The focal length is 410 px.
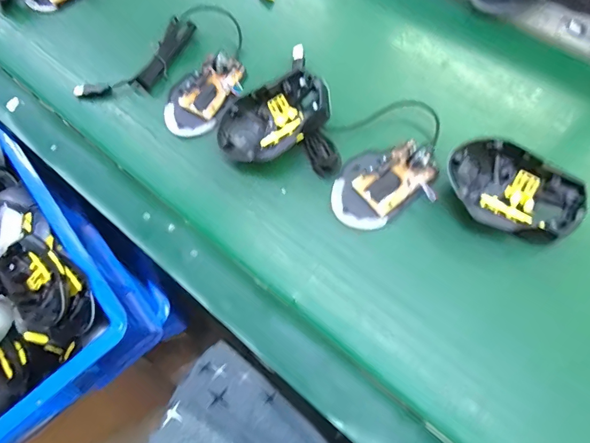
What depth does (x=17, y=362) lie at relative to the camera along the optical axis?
0.46 metres

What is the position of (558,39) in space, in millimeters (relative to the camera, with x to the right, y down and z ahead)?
(284, -197, 468)

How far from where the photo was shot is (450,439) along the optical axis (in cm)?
34.8

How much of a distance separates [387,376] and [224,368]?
0.20 metres

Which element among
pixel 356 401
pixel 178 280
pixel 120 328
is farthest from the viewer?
pixel 120 328

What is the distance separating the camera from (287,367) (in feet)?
1.24

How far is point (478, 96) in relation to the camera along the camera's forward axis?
449 mm

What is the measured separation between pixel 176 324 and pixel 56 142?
361 millimetres

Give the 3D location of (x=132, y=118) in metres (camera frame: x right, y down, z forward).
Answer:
(-0.192, -0.121, 0.474)

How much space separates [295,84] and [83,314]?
374 millimetres

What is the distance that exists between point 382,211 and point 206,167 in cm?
19.2

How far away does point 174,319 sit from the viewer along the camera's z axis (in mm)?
693

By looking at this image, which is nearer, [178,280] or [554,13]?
[178,280]

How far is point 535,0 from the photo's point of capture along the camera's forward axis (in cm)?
46.4

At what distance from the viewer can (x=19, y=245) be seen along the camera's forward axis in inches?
18.64

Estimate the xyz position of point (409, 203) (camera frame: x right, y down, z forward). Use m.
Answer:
(0.111, -0.018, 0.414)

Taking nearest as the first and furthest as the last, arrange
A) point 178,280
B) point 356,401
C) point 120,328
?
1. point 356,401
2. point 178,280
3. point 120,328

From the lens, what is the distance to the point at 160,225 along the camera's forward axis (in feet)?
1.39

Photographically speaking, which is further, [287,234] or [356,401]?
[287,234]

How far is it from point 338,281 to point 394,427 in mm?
129

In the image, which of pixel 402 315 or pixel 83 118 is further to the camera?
pixel 83 118

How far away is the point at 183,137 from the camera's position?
458 mm

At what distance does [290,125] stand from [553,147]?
25.6 cm
